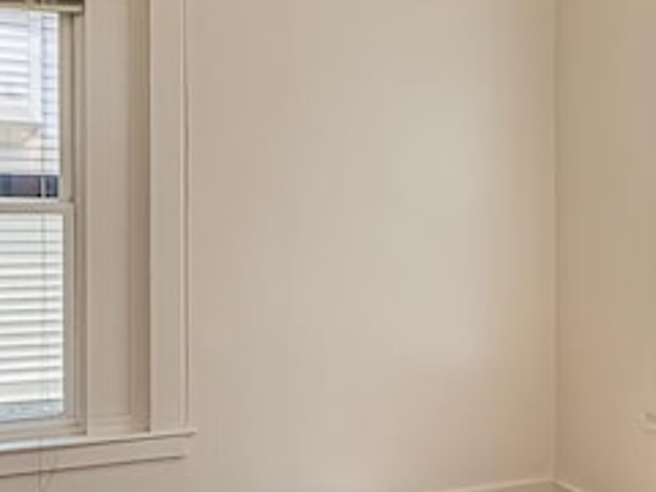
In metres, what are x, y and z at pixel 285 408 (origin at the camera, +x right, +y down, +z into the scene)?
(-0.13, 0.60, 3.08)

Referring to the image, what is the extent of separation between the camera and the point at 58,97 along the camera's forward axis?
118 inches

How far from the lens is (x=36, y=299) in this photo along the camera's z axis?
2.99 m

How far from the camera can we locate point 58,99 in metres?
3.00

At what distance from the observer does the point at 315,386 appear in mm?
3103

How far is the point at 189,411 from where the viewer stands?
2995 millimetres

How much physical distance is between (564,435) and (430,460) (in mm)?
579

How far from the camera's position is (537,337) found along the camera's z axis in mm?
3306

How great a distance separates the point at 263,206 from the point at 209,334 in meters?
0.50

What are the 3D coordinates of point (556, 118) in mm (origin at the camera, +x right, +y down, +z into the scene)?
(977, -540, 3277)

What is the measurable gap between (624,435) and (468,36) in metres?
1.68

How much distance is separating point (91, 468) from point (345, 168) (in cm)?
136

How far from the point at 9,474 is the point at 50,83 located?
131cm

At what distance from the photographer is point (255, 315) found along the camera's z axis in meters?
3.05

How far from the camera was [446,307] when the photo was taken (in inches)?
127

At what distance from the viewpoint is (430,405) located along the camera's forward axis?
320 centimetres

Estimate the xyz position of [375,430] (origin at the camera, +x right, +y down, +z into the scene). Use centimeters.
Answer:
(21, 72, 315)

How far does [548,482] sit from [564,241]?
1021mm
